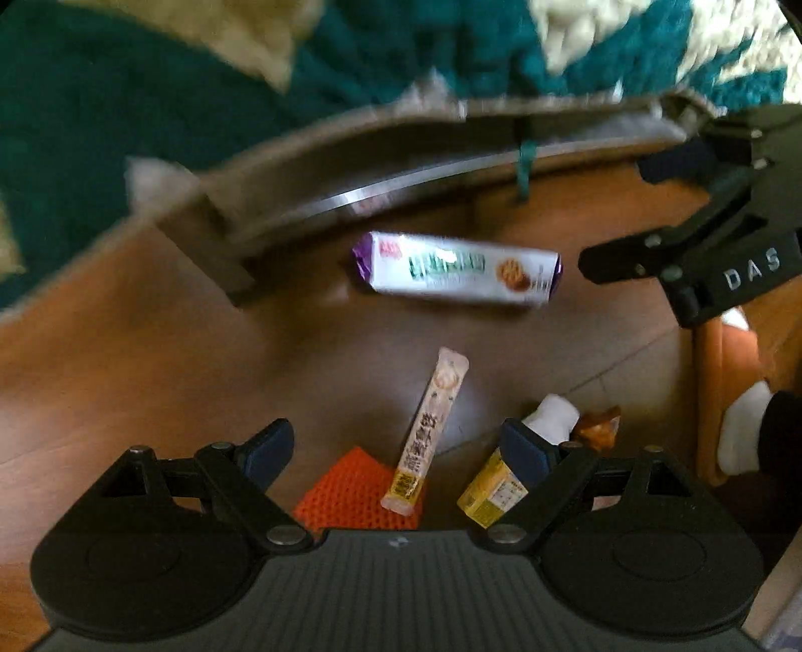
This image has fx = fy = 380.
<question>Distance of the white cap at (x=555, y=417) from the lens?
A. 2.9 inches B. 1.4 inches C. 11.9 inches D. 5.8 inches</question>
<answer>C. 11.9 inches</answer>
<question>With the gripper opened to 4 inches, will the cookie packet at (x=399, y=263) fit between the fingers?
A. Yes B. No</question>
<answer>A. Yes</answer>
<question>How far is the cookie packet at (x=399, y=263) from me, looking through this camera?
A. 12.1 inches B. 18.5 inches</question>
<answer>A. 12.1 inches</answer>
